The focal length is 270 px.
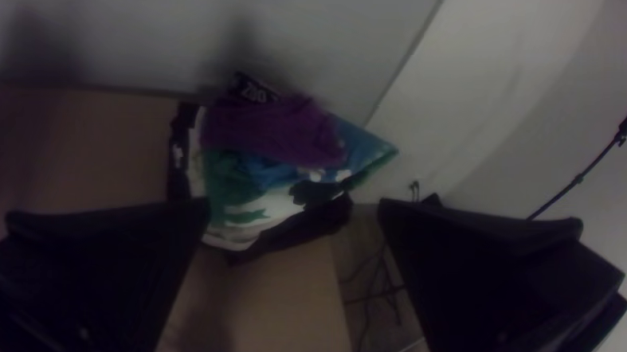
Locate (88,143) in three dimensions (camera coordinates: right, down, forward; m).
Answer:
(-0.478, -0.049, 0.438)

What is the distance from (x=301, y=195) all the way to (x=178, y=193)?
198 mm

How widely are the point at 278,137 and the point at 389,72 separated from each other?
0.59 meters

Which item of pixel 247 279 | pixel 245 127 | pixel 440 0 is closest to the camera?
pixel 245 127

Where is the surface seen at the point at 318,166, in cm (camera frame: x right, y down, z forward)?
(0.7, -1.3, 38.5)

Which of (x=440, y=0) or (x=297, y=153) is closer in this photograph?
(x=297, y=153)

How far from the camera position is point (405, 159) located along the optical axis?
4.217ft

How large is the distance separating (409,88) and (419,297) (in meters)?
0.91

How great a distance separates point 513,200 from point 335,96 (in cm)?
125.3

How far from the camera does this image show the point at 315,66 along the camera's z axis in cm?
74.2

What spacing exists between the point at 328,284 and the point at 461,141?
3.631 feet

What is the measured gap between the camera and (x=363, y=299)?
4.641 feet

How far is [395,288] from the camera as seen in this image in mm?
1343

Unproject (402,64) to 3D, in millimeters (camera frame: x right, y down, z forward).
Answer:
(288, -342, 784)

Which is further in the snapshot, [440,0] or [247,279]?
[440,0]

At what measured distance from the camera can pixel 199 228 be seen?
9.5cm

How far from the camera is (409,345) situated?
1.36 metres

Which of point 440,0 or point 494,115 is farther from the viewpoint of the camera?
point 494,115

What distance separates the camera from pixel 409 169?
4.522 feet

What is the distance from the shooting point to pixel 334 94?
852 millimetres

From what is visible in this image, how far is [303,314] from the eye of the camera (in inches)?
17.22

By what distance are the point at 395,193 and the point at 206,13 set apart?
4.580ft

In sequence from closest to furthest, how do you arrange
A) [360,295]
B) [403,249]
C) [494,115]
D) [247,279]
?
1. [403,249]
2. [247,279]
3. [494,115]
4. [360,295]
